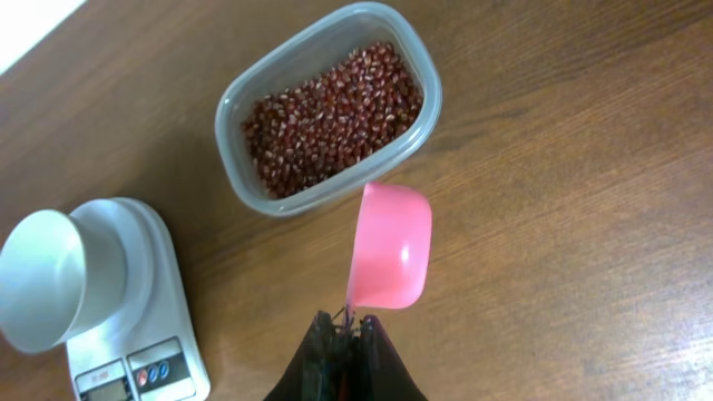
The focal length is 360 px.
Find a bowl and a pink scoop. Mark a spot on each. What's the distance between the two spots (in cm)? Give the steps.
Bowl: at (364, 22), depth ≈ 25.2 cm
Pink scoop: at (392, 241), depth ≈ 10.3 cm
Gap in the image plane ≈ 13.6 cm
Depth gap = 25.2 − 10.3 = 14.9 cm
Total distance = √(gap in the image plane² + depth gap²) = √(13.6² + 14.9²) = 20.2 cm
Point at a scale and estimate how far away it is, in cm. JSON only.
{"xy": [135, 360], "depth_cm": 34.1}
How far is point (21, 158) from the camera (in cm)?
48.4
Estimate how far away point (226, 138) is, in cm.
27.2
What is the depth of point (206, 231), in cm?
35.9
